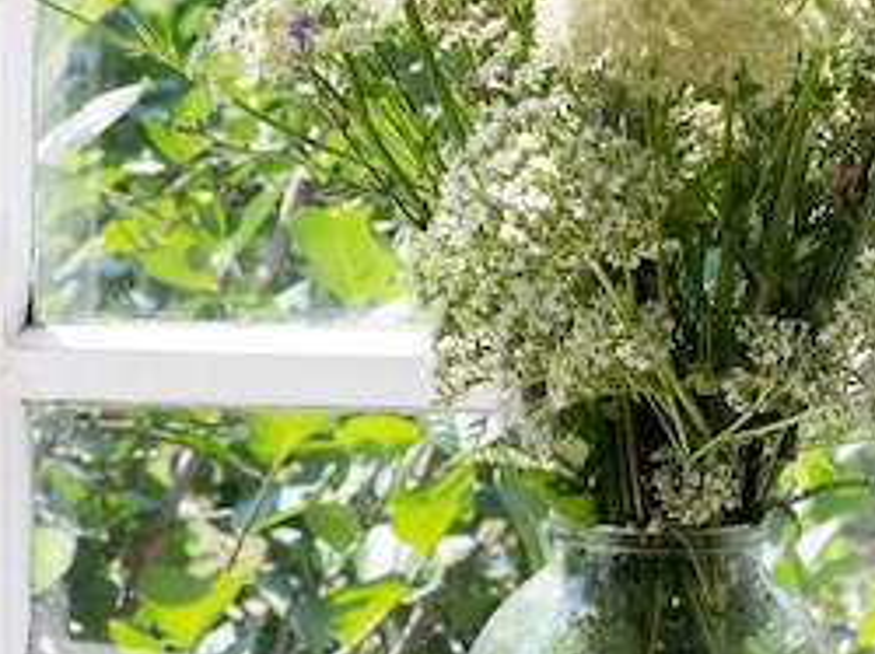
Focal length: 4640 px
If you measured straight from the jar neck at 656,540 to the window pane at 397,578 with a ruler, what would you get in metres? Round it. Reply in plain English.
The distance from the jar neck at 656,540 to the window pane at 397,578 is 0.3 metres.
Not the pixel distance, the real one: how far is pixel 453,309 from the glass pane at 267,169 in metres? Round it. Reply in plain English.
The vector from pixel 453,309 to the glass pane at 267,169 has a length of 0.4 metres.
From the camera, how far is pixel 358,606 in metres? Round it. Reply in plain English.
The z-distance from the camera to pixel 358,606 is 2.0 metres.
Is the window pane at 397,578 nearer to the camera than the white flower cluster at 544,260, or the other way round? Reply in plain English.
Of the window pane at 397,578 and the white flower cluster at 544,260, the one nearer the lens is the white flower cluster.
How far is the glass pane at 267,169 from where the picture was taken in metres? Round it. Reply in plain English.
The depth of the glass pane at 267,169 is 2.0 metres.
Tell me: pixel 453,309 or pixel 82,382, which is nearer the camera? Reply in plain English.
Comparing pixel 453,309 and pixel 82,382, the smaller distance from the camera belongs to pixel 453,309.
What's the distance from my viewpoint to the jar neck at 656,540 in metres? Round it. Reply in plain English.
The depth of the jar neck at 656,540 is 1.7 metres.
Compute the norm of the vector from the white flower cluster at 544,260 to pixel 82,382. In metres, please. Round it. Reply in plain English.
Going straight from the white flower cluster at 544,260 to pixel 82,382 covers 0.4 metres.
